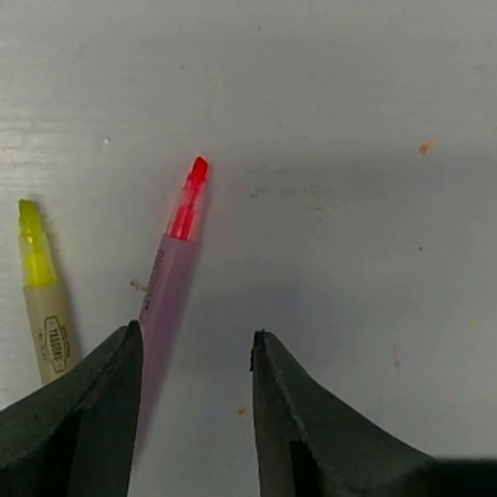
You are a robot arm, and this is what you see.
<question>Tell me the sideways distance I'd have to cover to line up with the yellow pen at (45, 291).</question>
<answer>Approximately 4.8 cm to the left.</answer>
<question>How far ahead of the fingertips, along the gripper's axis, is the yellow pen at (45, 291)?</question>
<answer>Approx. 2.8 cm.</answer>
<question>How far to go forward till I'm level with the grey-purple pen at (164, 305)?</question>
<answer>I'd say 3.2 cm.</answer>
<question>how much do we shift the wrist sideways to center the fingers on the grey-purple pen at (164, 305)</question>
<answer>Around 1.3 cm to the left.</answer>
